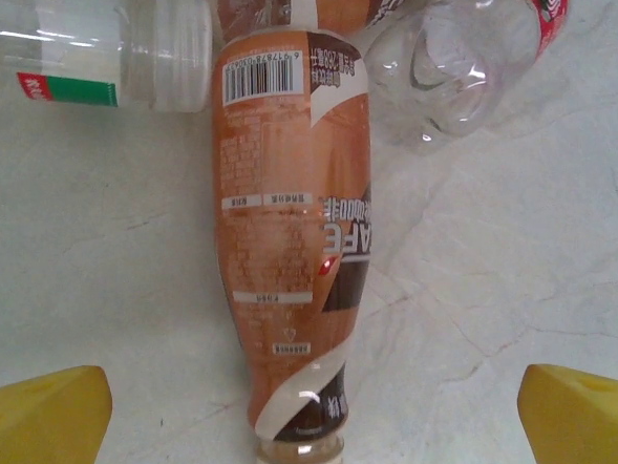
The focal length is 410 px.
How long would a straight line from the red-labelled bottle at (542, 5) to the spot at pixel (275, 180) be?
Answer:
154 mm
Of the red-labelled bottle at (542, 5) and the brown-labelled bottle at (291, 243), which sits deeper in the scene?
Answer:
the red-labelled bottle
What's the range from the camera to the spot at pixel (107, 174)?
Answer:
163 mm
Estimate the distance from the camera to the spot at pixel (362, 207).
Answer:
139 mm
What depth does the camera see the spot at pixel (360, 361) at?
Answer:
187 mm
